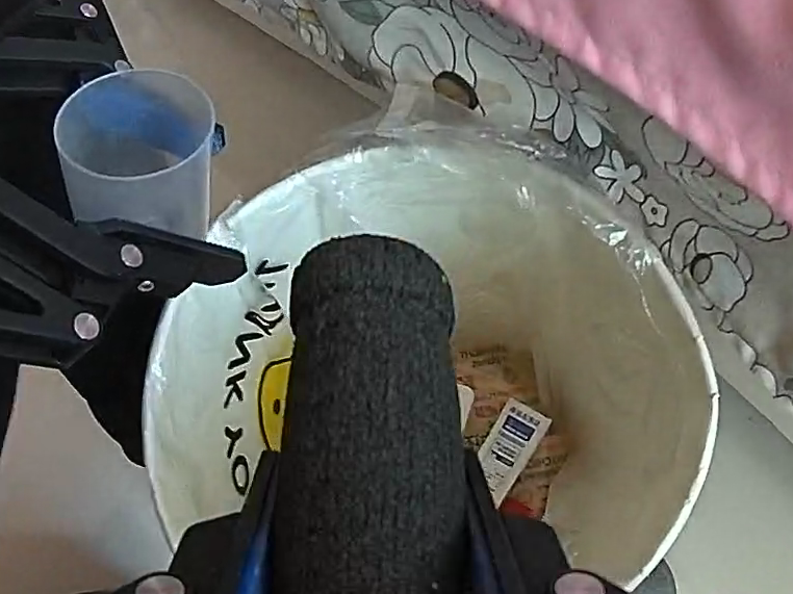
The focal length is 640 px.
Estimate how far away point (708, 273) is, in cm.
24.6
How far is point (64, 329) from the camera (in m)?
0.139
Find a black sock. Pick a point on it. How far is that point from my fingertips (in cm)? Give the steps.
Where the fingertips would meet: at (371, 493), depth ≈ 12.9 cm
Black sock: at (369, 469), depth ≈ 9.1 cm
Forward = object depth - fingertip depth = 9.1 - 12.9 = -3.8 cm
Right of the fingertips ≈ -0.1 cm
Down from the fingertips ≈ -1.4 cm
Total distance = √(forward² + right² + down²) = √((-3.8)² + (-0.1)² + (-1.4)²) = 4.1 cm
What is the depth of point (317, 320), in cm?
10.9
